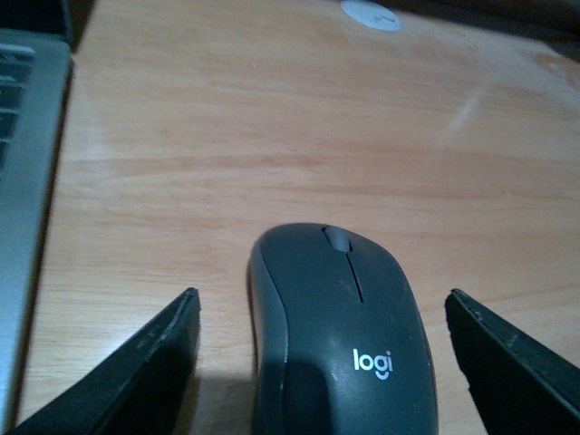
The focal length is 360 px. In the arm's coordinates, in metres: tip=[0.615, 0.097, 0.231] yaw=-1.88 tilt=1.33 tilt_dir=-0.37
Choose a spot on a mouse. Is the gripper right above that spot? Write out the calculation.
Mouse: pixel (340, 336)
Where the gripper would land: (306, 325)
Gap right in the image ≈ 0.009 m
Gap up in the image ≈ -0.003 m
Image right, in the arm's axes = (cos(yaw), sin(yaw)) = (cos(-1.88), sin(-1.88)) = (-0.304, -0.953)
Image up, in the arm's axes = (-sin(yaw), cos(yaw)) = (0.953, -0.304)
Move = gap right · image right + gap up · image up = 0.009 · (-0.304, -0.953) + (-0.003) · (0.953, -0.304) = (-0.006, -0.008) m
Target = tip + move = (0.615, 0.097) + (-0.006, -0.008) = (0.609, 0.089) m
Distance to move = √((-0.006)² + (-0.008)²) = 0.010 m
Lined up (within 0.02 m)? 0.010 < 0.02, so yes
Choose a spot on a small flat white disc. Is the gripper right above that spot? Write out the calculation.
Small flat white disc: pixel (372, 14)
Where the gripper would land: (306, 325)
Gap right in the image ≈ 0.084 m
Gap up in the image ≈ 0.386 m
Image right, in the arm's axes = (cos(yaw), sin(yaw)) = (cos(-1.88), sin(-1.88)) = (-0.304, -0.953)
Image up, in the arm's axes = (-sin(yaw), cos(yaw)) = (0.953, -0.304)
Move = gap right · image right + gap up · image up = 0.084 · (-0.304, -0.953) + 0.386 · (0.953, -0.304) = (0.342, -0.197) m
Target = tip + move = (0.615, 0.097) + (0.342, -0.197) = (0.957, -0.100) m
Distance to move = √(0.342² + (-0.197)²) = 0.395 m
Lined up (within 0.02 m)? 0.395 ≥ 0.02, so no
